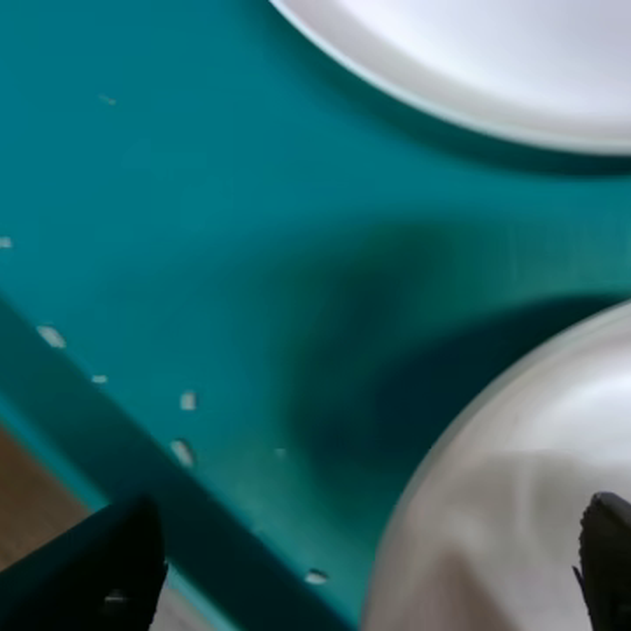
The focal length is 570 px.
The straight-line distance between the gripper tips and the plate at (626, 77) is 11 cm.
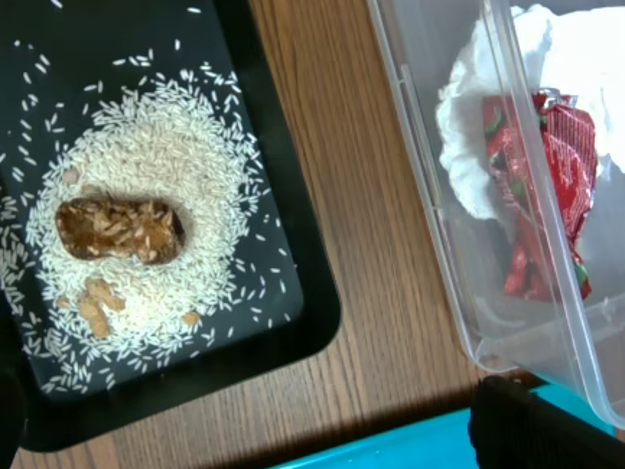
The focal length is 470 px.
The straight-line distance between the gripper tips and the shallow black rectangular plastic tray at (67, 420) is 21 cm.
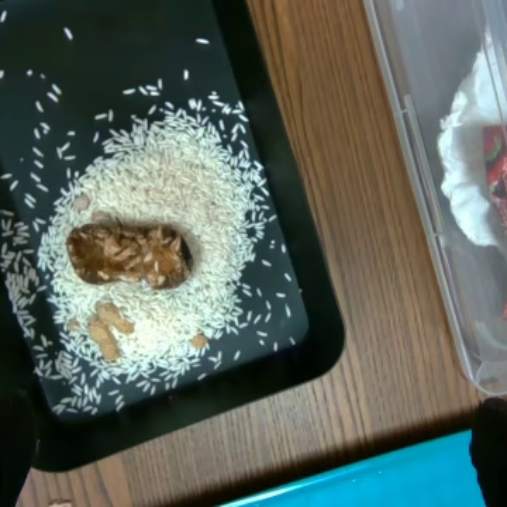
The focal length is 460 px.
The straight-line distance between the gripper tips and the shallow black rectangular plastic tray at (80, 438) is 21 cm.
